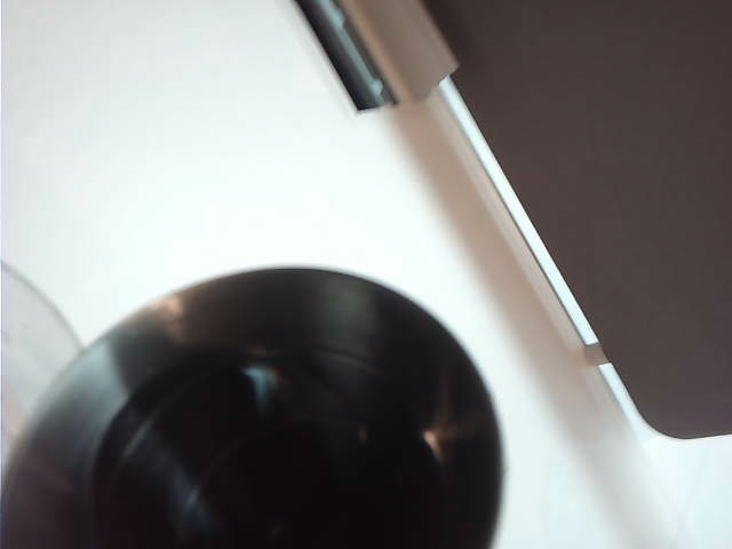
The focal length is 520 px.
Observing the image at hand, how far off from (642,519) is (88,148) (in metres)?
0.57

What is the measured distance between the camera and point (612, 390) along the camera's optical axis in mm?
560

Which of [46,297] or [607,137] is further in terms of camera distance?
[607,137]

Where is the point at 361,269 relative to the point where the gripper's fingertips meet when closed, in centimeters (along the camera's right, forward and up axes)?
(0.1, 30.0, 4.0)

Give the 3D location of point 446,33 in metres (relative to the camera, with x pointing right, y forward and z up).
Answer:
(0.074, 0.520, 0.238)

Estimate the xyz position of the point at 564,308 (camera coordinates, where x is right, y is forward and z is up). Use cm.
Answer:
(20.6, 56.0, -3.8)

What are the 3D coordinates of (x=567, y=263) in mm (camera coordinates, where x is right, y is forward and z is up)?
(196, 523, 9)

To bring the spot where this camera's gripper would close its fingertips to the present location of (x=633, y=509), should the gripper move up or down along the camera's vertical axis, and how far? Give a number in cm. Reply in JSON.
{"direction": "down", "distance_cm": 19.2}

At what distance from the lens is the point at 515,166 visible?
1.718 feet

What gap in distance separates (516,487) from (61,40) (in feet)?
1.46

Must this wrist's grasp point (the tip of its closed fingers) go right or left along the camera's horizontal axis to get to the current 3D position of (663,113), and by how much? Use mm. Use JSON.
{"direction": "right", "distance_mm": 244}

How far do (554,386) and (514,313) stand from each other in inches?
3.06

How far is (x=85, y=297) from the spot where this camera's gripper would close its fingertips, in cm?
22.3

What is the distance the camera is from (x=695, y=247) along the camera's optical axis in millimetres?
440

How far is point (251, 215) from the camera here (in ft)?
1.15

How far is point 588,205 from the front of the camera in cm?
48.8

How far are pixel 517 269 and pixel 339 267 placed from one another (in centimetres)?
22.8

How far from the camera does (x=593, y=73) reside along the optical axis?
44.6 cm

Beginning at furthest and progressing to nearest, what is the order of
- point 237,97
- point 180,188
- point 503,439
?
point 503,439 → point 237,97 → point 180,188

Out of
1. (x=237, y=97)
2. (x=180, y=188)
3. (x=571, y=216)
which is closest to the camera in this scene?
(x=180, y=188)

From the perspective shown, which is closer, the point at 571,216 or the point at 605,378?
the point at 571,216

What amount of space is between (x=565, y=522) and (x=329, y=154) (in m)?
0.36

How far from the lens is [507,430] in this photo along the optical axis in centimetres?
43.4

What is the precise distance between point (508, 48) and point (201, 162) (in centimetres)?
30.9

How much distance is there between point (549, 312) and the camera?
1.766 ft

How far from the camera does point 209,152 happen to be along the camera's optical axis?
34.9 centimetres

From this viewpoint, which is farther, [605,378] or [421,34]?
[605,378]
